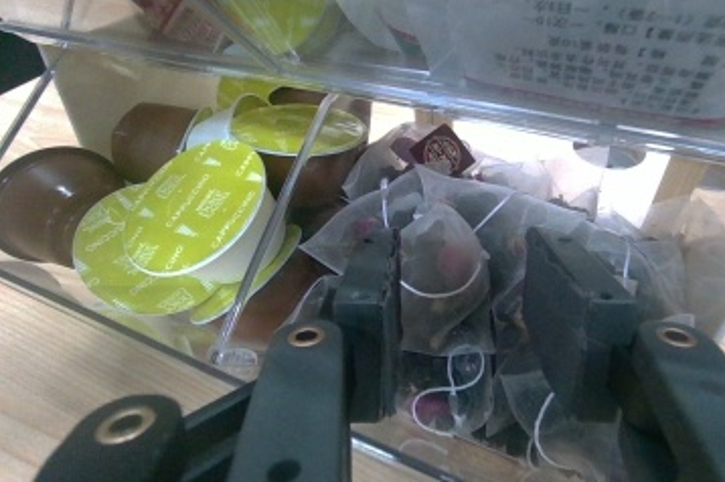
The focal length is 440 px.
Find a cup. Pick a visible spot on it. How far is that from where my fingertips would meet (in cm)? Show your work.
Where the fingertips would meet: at (461, 264), depth ≈ 11.2 cm
Cup: at (148, 134), depth ≈ 19.0 cm
Ahead = object depth − fingertip depth = 19.0 − 11.2 = 7.8 cm
Right of the fingertips ≈ -13.0 cm
Down from the fingertips ≈ -5.2 cm
Total distance = √(ahead² + right² + down²) = √(7.8² + (-13.0)² + (-5.2)²) = 16.0 cm
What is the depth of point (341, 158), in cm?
16.6
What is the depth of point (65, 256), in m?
0.168
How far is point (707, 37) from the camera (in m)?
0.069
